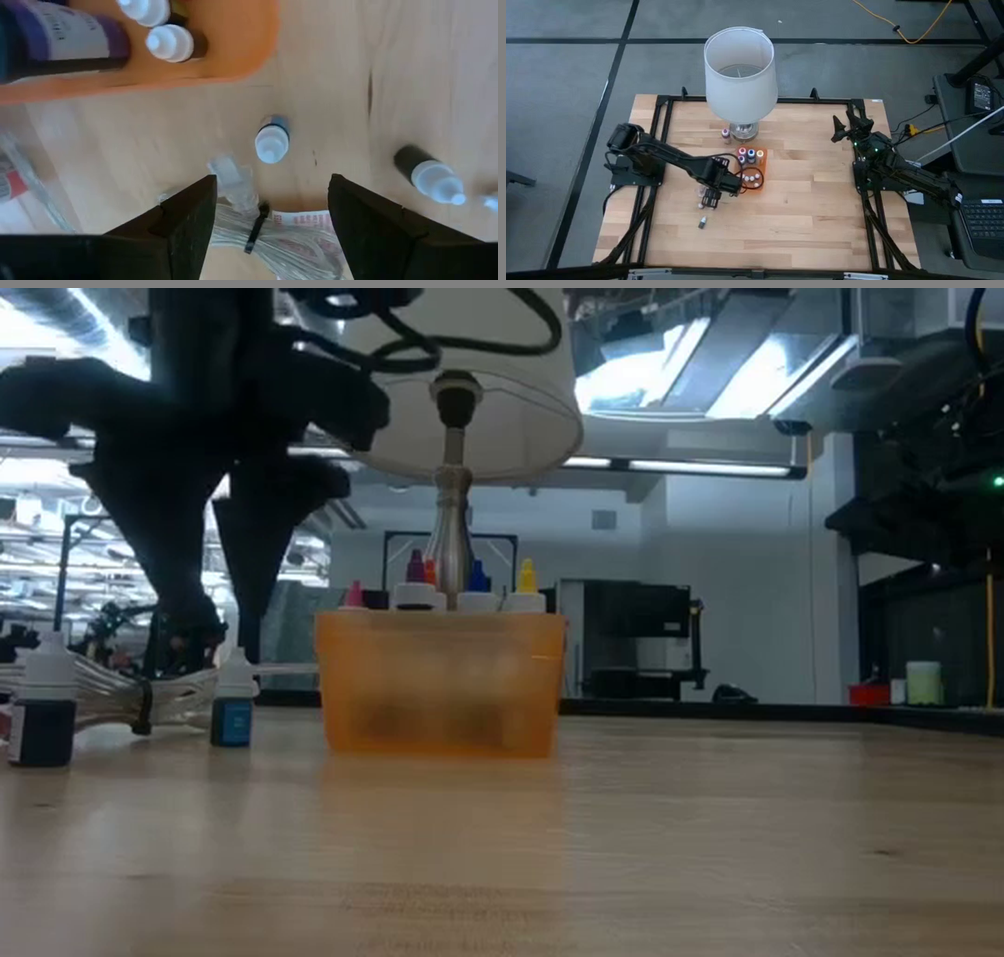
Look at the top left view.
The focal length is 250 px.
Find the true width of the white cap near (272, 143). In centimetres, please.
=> 1.6 cm.
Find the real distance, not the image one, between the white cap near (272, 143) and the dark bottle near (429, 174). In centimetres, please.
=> 8.4 cm.
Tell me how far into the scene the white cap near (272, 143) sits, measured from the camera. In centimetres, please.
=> 12.2 cm.
